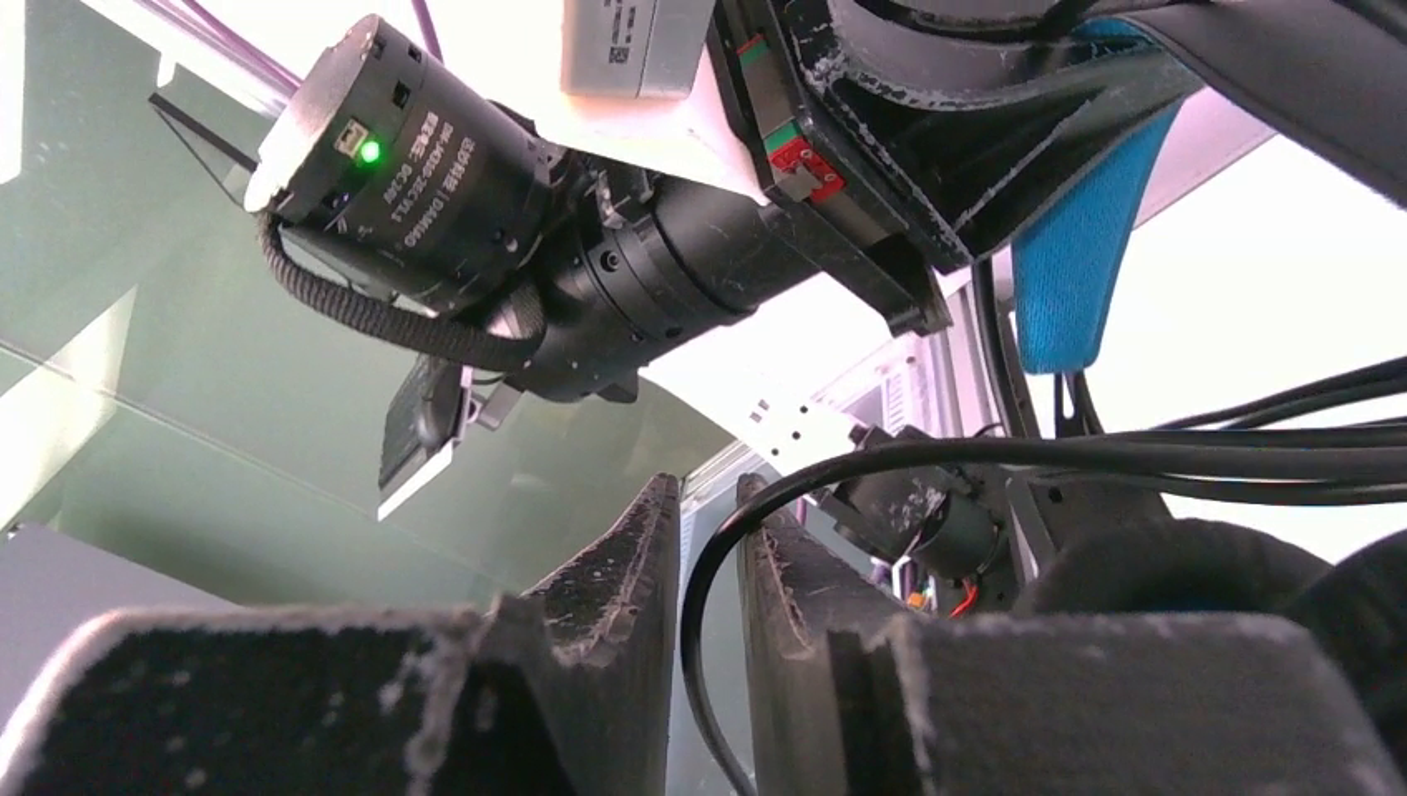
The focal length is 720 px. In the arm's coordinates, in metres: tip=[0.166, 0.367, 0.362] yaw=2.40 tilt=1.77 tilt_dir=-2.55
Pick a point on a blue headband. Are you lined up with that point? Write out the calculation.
Blue headband: pixel (1069, 249)
Spot straight below the gripper: below the picture
Error right in the picture: about 0.082 m
Error up in the picture: about 0.083 m
Picture right, in the arm's axes = (cos(yaw), sin(yaw)) = (cos(2.40), sin(2.40)) = (-0.737, 0.675)
Picture up, in the arm's axes = (-sin(yaw), cos(yaw)) = (-0.675, -0.737)
Move = error right * picture right + error up * picture up = 0.082 * (-0.737, 0.675) + 0.083 * (-0.675, -0.737) = (-0.116, -0.006) m
New position = tip + move = (0.166, 0.367) + (-0.116, -0.006) = (0.050, 0.361) m
Length of the move = sqrt((-0.116)^2 + (-0.006)^2) = 0.116 m
Lined up (within 0.02 m)? 0.116 >= 0.02, so no
